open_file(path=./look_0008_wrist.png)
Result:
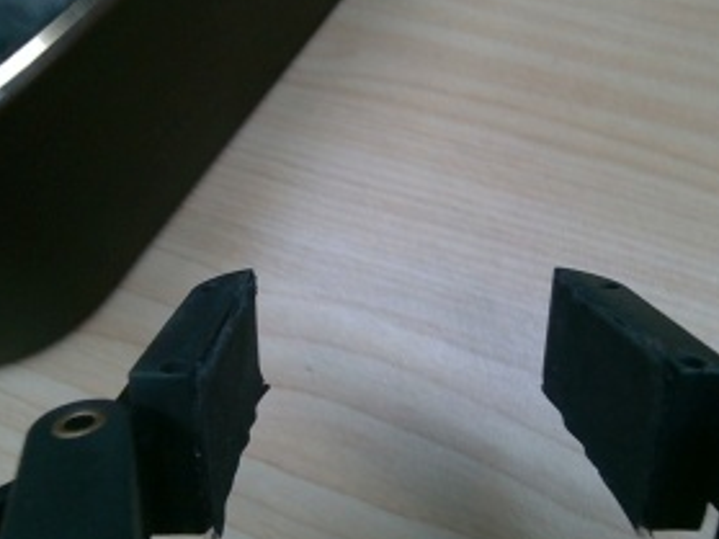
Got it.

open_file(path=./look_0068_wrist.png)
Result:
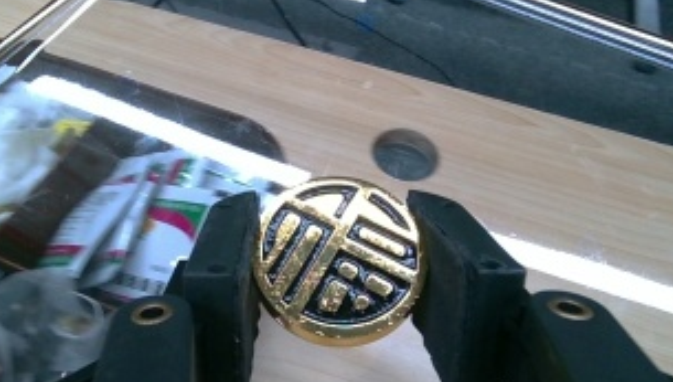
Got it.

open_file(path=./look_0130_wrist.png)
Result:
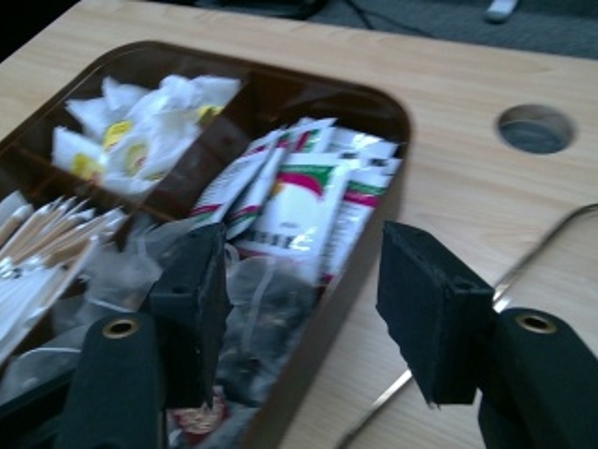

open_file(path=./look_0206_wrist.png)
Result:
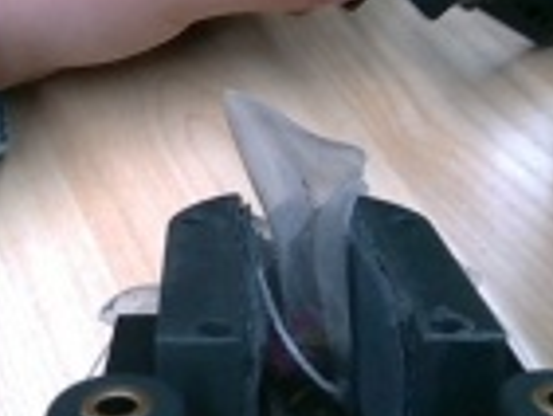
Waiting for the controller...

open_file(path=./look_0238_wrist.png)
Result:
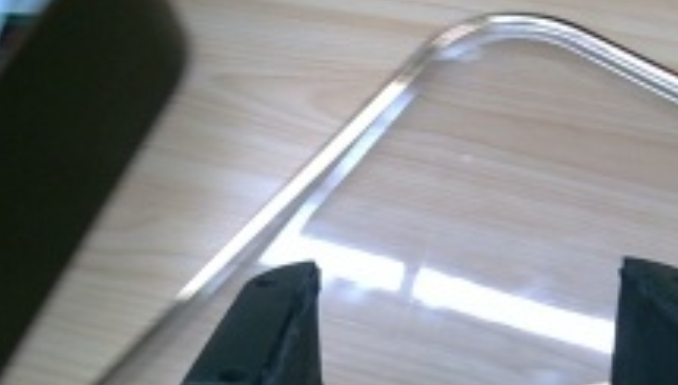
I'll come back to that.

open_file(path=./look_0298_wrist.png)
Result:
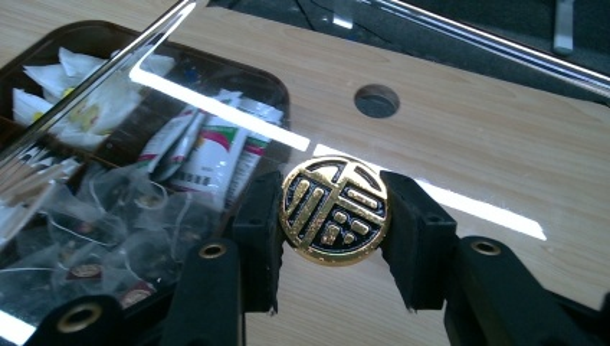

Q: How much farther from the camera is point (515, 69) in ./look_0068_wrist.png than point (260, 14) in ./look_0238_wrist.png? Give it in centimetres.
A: 115.3
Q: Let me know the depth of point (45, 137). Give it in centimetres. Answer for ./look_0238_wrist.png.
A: 20.6
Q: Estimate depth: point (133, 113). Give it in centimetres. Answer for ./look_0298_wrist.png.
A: 26.5
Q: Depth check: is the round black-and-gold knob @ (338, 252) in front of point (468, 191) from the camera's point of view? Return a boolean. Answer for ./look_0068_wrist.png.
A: True
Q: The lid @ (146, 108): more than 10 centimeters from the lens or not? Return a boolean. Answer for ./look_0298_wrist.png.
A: True
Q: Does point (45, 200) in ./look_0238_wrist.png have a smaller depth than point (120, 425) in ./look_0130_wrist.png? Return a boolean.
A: False
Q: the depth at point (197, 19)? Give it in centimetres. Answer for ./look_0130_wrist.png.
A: 44.1
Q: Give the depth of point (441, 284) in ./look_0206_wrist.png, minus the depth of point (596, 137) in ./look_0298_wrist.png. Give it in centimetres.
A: -23.2
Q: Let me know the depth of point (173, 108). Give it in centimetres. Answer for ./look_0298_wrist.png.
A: 29.0
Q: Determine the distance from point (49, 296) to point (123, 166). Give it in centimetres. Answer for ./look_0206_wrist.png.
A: 5.0
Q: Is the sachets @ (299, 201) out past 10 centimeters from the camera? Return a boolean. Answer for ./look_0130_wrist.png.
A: True
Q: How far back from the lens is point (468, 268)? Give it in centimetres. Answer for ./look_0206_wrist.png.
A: 24.0
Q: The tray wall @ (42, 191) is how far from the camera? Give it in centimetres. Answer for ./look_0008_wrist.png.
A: 12.1
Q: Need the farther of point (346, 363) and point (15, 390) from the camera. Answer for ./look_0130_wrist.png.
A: point (346, 363)
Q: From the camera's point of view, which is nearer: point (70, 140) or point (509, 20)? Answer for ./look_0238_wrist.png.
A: point (70, 140)
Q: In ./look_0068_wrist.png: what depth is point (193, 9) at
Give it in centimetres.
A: 144.6
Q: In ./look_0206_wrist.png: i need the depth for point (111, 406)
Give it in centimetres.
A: 7.0
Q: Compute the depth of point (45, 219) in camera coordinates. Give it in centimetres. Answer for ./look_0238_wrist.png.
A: 21.2
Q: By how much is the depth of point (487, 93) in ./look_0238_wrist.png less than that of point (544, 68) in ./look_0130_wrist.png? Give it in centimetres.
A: 8.8
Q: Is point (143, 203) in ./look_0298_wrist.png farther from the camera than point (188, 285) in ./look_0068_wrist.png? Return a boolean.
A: True
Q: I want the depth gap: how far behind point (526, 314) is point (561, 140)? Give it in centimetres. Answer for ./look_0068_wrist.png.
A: 31.2
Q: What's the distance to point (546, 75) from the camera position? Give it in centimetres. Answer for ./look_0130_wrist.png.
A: 32.2
